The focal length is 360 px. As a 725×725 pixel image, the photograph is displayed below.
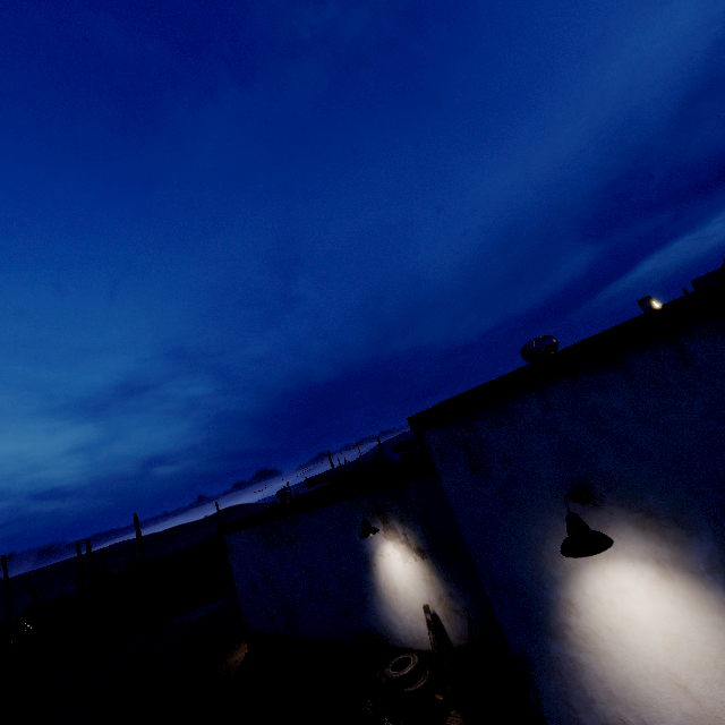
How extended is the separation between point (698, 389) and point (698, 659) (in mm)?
2450

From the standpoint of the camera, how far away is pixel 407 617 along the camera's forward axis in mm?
7562

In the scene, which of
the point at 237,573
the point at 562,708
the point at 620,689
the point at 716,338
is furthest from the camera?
the point at 237,573

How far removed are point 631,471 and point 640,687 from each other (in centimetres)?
214

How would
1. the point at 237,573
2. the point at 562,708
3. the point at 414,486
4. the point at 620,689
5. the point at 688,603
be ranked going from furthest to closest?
the point at 237,573
the point at 414,486
the point at 562,708
the point at 620,689
the point at 688,603

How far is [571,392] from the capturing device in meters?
3.81

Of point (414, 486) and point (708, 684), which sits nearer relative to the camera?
point (708, 684)

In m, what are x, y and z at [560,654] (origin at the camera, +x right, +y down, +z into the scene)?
(2.21, 3.26, 4.05)

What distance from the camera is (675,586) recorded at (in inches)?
131

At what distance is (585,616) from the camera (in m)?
3.86

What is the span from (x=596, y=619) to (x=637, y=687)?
2.07ft

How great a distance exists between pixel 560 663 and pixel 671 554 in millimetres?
1861

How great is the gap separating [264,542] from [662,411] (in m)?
11.0

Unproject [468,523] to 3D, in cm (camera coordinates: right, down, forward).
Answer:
(138, 210, 471)

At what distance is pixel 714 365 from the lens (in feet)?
10.1

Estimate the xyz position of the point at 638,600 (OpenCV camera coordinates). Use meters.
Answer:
(2.69, 2.32, 3.53)

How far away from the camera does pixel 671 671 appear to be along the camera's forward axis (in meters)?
3.40

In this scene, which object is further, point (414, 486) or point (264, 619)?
point (264, 619)

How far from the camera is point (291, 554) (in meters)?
10.2

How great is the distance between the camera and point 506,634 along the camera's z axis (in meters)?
4.45

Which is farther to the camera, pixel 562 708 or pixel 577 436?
pixel 562 708

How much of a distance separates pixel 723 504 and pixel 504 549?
7.10 feet

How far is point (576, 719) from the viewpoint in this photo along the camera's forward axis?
13.1ft
